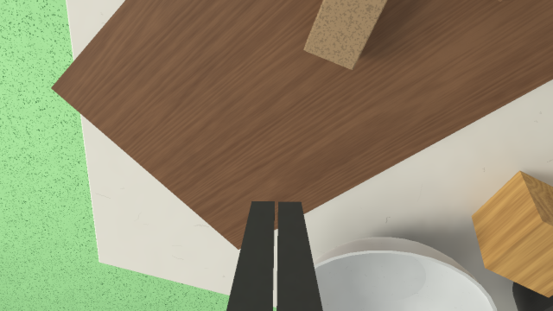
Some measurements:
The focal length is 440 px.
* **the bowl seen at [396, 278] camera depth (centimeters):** 43
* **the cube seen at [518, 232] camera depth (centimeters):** 31
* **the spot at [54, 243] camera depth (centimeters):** 177
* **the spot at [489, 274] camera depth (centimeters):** 41
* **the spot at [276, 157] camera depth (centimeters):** 37
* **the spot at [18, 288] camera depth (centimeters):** 201
